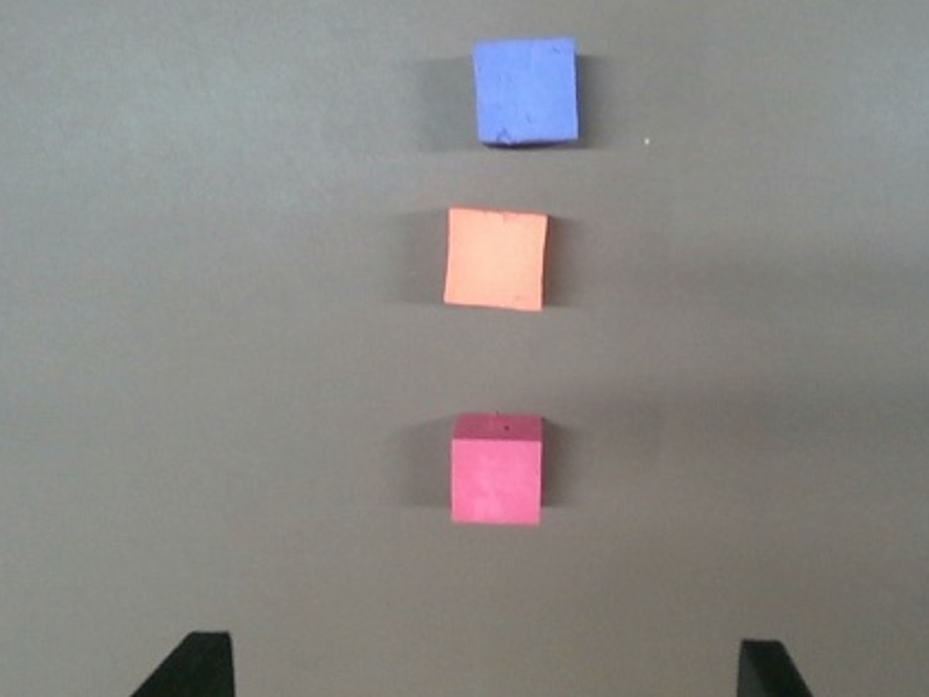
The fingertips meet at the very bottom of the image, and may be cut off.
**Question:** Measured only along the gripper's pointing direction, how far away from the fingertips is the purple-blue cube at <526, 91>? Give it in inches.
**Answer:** The purple-blue cube at <526, 91> is 14.7 in ahead.

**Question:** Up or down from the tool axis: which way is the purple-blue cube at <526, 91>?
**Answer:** It's up.

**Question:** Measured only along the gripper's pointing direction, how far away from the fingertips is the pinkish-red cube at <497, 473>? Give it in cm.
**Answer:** Looks like 40.6 cm.

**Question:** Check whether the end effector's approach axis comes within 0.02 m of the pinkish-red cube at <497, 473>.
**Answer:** nope

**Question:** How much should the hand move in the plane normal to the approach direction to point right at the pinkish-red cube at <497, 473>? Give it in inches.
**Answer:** You'd move 0.8 in left and 1.8 in down.

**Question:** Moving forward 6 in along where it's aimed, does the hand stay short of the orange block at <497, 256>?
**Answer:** yep

